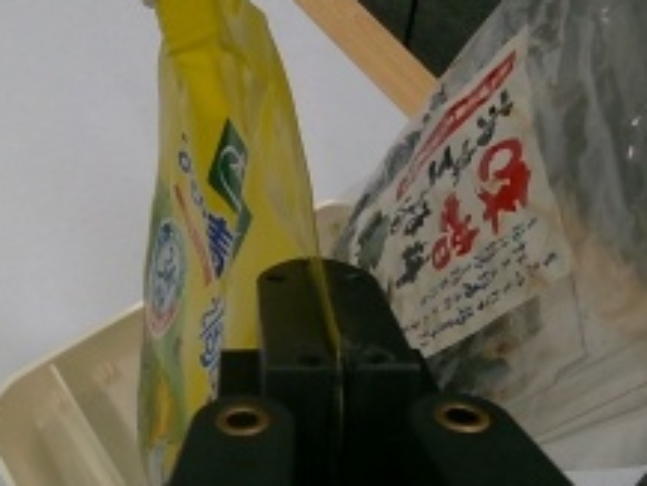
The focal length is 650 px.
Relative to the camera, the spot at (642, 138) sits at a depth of 0.163 m.
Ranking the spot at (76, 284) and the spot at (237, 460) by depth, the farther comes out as the spot at (76, 284).
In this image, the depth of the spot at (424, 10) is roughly 1.706 m.
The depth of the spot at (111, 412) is 0.310 m.
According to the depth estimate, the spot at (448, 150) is 0.247 m from the camera.
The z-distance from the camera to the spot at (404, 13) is 1.678 m.
